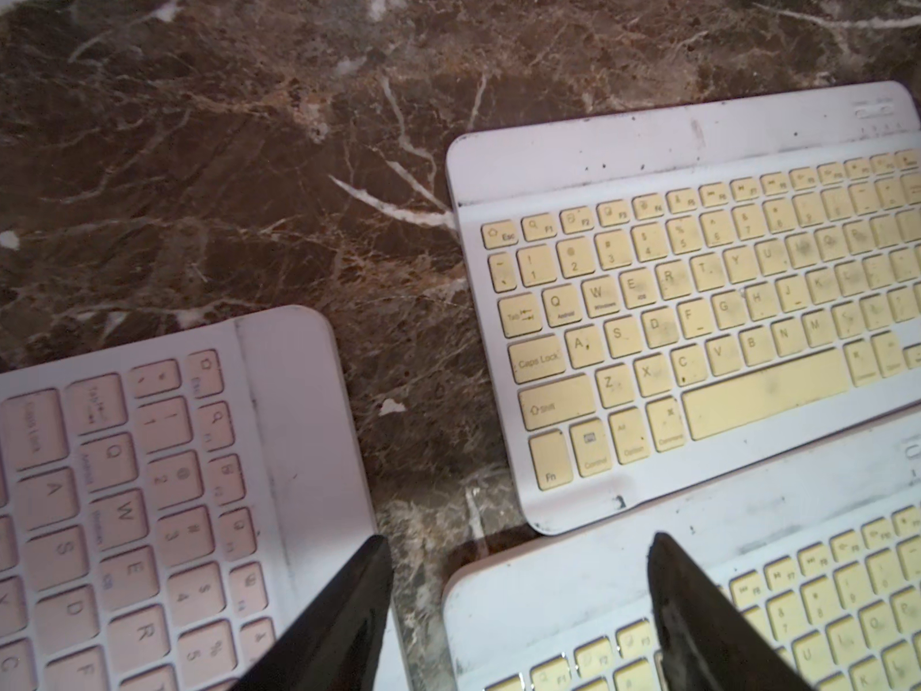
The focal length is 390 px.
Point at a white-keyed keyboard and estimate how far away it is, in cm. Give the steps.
Position in the image: (727, 300)
Edge pixels: (653, 111), (767, 455)
Size in pixels = sqrt((767 - 653)**2 + (455 - 111)**2) = 362 px
Real size ~ 15.1 cm
Depth = focal length * real size / size in pixels = 390 * 15.1 / 362 = 16.3 cm
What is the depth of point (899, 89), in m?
0.206
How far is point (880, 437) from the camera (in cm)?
17.9
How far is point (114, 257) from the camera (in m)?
0.133
